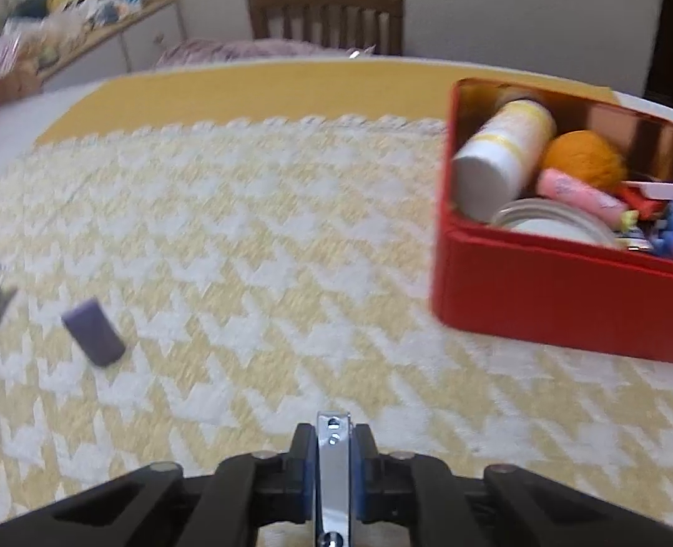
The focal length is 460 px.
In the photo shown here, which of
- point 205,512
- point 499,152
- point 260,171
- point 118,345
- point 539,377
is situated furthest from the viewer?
point 260,171

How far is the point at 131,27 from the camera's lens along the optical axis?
0.897m

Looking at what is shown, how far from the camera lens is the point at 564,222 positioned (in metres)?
0.241

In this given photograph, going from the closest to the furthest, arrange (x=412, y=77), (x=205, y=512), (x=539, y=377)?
(x=205, y=512), (x=539, y=377), (x=412, y=77)

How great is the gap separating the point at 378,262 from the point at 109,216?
21.1 centimetres

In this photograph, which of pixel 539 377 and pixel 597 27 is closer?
pixel 539 377

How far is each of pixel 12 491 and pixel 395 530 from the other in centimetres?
18.6

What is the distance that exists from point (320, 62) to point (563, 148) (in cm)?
35.4

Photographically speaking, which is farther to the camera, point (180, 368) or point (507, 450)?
point (180, 368)

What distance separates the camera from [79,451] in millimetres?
189

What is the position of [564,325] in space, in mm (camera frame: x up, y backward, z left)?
(-23, -204, -110)

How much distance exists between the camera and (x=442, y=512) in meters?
0.068

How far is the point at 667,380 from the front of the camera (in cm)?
19.3

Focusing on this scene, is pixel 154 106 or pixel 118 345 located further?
pixel 154 106

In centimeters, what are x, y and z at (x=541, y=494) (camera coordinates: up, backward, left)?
(-4.0, -7.3, -3.9)

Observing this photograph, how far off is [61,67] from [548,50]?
113.4 cm

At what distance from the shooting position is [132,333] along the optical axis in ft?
0.788

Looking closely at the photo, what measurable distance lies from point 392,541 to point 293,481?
85mm

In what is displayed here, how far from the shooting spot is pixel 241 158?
0.364 metres

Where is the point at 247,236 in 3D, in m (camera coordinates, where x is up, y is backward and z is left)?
(0.024, -0.292, 0.056)

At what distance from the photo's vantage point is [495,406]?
195 millimetres

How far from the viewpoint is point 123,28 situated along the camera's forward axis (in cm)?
86.9

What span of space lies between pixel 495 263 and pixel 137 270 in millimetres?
214
